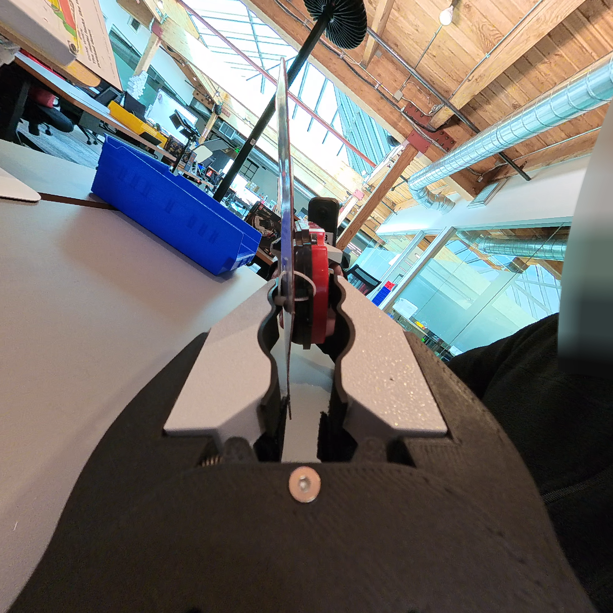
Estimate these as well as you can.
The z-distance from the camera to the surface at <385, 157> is 4.728 meters.
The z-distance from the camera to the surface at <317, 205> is 0.366 meters.
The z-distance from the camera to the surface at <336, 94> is 4.723 meters.
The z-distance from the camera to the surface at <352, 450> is 0.246 meters.
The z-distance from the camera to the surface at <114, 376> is 0.194 meters.
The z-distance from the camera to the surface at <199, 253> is 0.494 meters.
